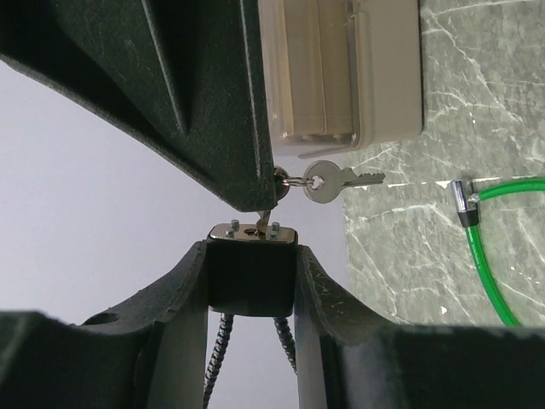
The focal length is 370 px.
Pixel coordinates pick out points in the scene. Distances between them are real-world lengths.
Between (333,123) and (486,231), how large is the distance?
0.226 m

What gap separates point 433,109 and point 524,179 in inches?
6.32

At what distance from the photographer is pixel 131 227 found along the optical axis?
25.44 inches

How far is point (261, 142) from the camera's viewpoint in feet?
0.356

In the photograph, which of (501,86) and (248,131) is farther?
(501,86)

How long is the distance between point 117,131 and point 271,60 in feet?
1.017

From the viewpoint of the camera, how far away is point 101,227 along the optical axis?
2.072 feet

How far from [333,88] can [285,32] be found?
0.090 m

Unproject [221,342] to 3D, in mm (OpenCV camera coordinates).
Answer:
(-17, 48, 126)

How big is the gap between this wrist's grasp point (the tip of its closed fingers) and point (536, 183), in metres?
0.347

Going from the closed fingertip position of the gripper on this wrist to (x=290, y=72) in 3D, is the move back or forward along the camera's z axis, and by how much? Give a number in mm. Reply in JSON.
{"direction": "forward", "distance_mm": 308}

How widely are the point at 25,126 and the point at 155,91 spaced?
0.623 meters

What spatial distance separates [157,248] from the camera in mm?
660

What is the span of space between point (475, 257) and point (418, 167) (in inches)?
6.10

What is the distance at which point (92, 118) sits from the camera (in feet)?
2.036

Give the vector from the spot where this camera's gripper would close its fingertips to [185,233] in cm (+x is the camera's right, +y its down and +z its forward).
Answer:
(-15.4, 3.5, 52.5)

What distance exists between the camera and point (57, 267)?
0.613 meters

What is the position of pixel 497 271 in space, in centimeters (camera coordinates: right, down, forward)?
(26.2, 7.8, 42.3)

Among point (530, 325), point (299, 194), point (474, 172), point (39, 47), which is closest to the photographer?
point (39, 47)

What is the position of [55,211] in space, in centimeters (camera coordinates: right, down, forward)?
(-36.1, 1.2, 60.9)

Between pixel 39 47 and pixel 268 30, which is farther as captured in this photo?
pixel 268 30

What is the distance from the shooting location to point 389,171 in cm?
60.3

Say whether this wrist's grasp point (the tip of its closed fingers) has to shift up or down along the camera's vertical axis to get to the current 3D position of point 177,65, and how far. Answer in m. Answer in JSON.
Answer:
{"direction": "up", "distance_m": 0.055}

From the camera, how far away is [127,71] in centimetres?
9.7

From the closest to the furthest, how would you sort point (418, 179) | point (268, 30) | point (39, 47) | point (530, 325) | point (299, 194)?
point (39, 47)
point (530, 325)
point (268, 30)
point (418, 179)
point (299, 194)

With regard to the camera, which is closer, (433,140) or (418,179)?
(433,140)

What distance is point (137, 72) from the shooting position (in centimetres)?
9.7
